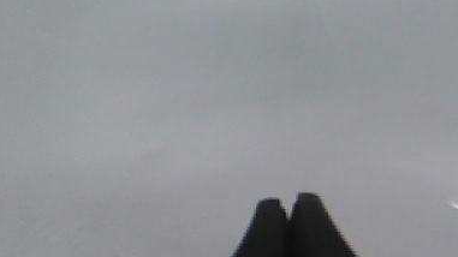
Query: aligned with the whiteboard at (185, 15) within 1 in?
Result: No.
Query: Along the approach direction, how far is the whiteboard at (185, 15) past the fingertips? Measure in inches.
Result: Close to 5.2 in.
